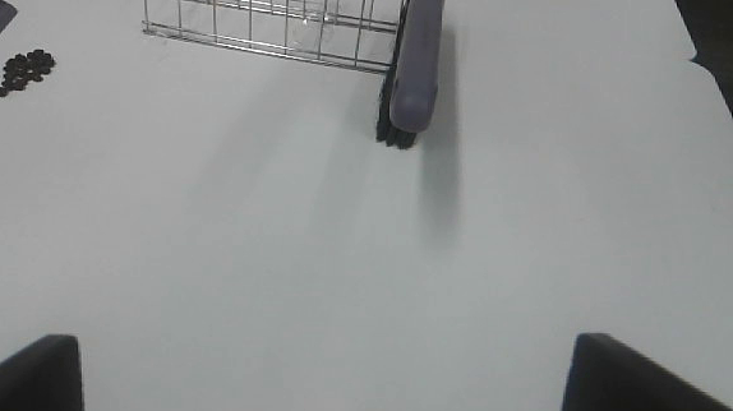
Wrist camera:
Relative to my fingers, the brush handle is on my right.
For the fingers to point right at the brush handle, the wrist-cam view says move up.
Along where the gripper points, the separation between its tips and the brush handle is 302 millimetres.
